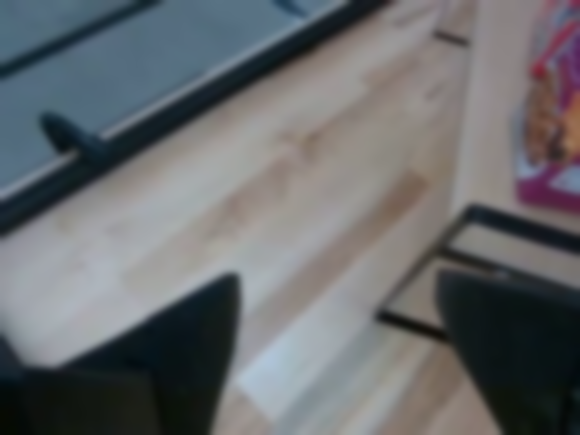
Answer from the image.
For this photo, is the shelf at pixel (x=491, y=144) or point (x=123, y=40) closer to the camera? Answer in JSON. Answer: {"result": "shelf at pixel (x=491, y=144)"}
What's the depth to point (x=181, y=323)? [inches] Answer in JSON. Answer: {"result_in": 3}
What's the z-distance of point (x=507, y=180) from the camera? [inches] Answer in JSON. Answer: {"result_in": 9}
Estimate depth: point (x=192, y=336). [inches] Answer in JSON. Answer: {"result_in": 3}
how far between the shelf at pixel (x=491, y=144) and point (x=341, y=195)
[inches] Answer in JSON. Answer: {"result_in": 6}
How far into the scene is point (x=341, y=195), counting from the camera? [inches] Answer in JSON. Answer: {"result_in": 15}
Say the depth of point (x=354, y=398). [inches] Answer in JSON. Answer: {"result_in": 12}
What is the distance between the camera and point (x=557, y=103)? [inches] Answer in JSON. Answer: {"result_in": 8}
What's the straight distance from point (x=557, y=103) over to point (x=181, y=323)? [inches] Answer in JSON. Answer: {"result_in": 9}
